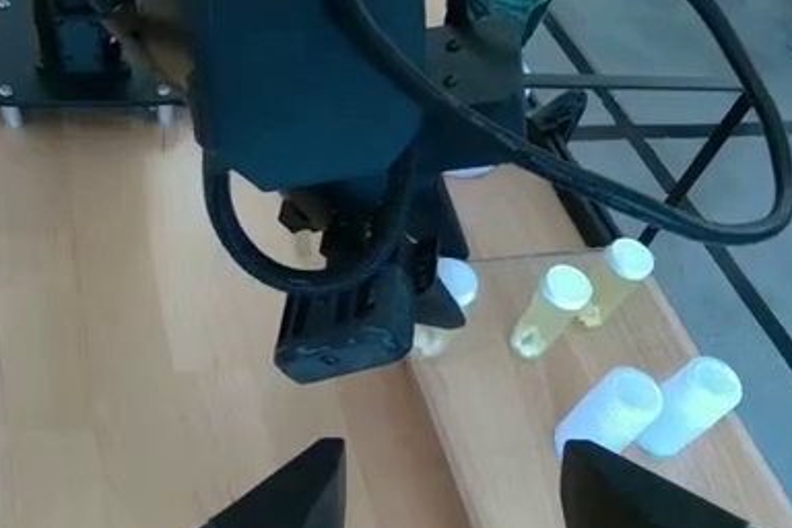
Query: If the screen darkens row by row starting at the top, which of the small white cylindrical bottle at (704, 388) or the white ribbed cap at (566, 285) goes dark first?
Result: the white ribbed cap
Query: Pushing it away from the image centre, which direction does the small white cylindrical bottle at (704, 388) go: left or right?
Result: right
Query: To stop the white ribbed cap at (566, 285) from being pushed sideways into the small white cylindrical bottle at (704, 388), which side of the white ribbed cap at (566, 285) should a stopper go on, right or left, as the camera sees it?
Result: right
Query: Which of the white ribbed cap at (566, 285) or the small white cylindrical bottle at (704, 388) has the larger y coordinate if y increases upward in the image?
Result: the white ribbed cap
